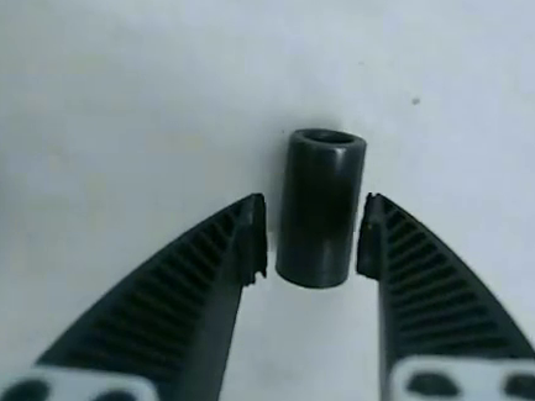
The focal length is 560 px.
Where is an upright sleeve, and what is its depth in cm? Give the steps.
Location: (319, 178)
Endpoints: (308, 288), (329, 130)
Apparent span = sqrt((329 - 308)^2 + (288 - 130)^2) = 159 px
True span: about 3.6 cm
Depth = focal length * true span / apparent span = 560 * 3.6 / 159 = 12.7 cm
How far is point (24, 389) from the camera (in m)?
0.074
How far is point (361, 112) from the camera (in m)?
0.134
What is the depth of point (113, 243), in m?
0.138
